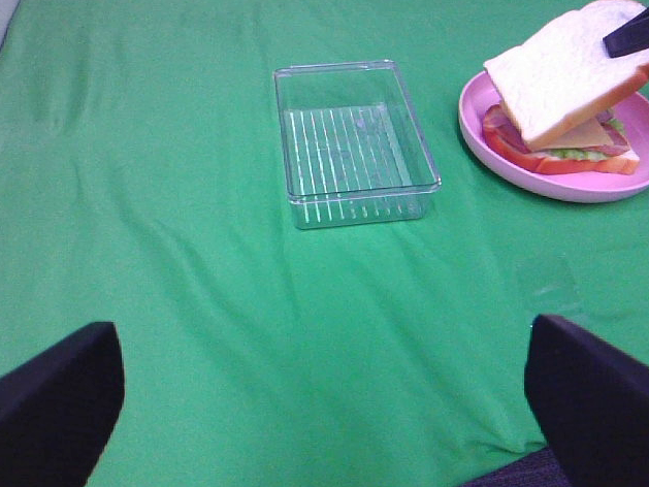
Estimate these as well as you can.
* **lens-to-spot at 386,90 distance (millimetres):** 557
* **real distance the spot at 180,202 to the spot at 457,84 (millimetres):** 355
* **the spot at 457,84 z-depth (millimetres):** 604
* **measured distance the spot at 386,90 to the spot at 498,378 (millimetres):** 326
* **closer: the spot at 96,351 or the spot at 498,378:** spot at 96,351
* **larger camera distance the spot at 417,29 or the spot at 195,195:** spot at 417,29
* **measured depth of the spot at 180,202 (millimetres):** 480
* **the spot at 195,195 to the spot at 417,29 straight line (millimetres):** 397
